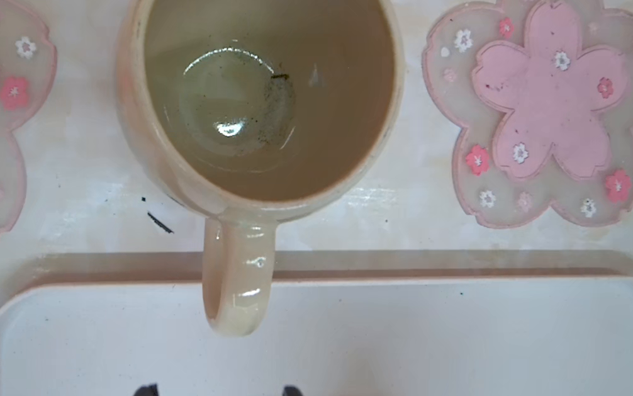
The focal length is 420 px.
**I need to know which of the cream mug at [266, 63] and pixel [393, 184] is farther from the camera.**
pixel [393, 184]

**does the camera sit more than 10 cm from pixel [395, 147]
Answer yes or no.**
Yes.

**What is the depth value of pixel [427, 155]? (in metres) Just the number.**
0.257

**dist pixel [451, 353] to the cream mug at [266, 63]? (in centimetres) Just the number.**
18.2

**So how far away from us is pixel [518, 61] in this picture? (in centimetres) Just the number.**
27.1

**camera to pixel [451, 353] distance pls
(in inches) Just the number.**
10.5

